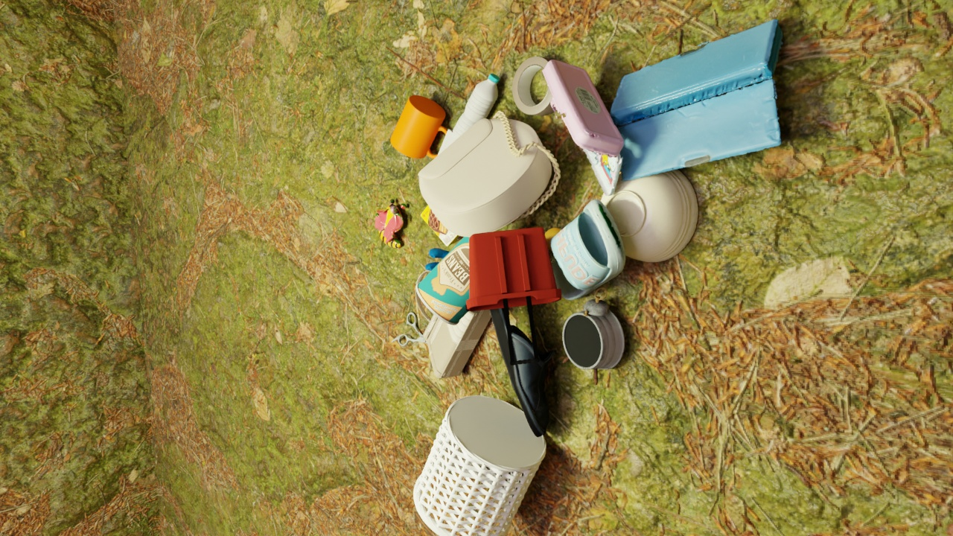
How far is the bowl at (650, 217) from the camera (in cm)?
99.9
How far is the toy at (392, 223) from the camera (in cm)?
145.3
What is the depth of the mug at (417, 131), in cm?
133.1
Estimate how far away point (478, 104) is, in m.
1.213
